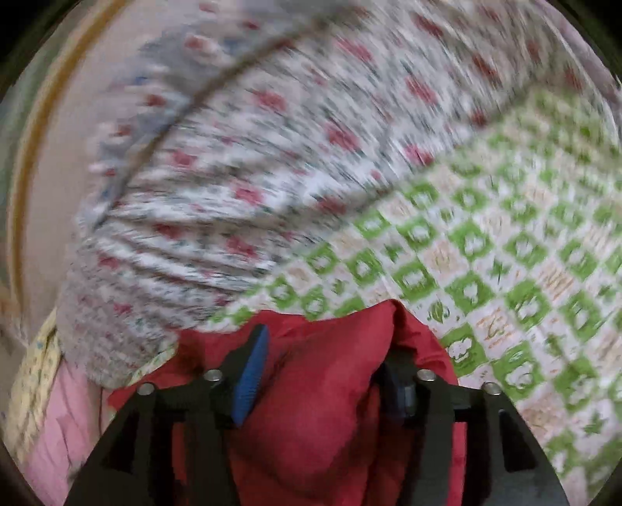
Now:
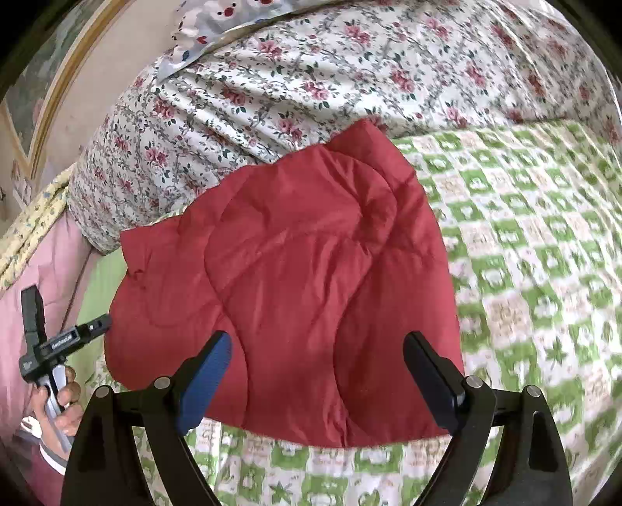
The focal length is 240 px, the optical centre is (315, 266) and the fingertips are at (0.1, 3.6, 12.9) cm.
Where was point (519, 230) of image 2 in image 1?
[537, 293]
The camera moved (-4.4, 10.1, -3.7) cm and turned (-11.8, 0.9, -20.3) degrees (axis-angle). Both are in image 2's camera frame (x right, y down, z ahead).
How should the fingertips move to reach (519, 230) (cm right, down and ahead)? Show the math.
Same point in image 1: (537, 293)
Lens distortion: too large to triangulate
Depth ≈ 19.5 cm
Right of the camera ≈ 22.9 cm
Down from the camera ≈ -4.0 cm
From the fingertips = (right, down, depth) − fingertips = (22.9, -4.0, 19.5) − (0.1, 3.6, 12.9) = (22.8, -7.6, 6.6) cm
If I closed now, would that point be between the fingertips? no
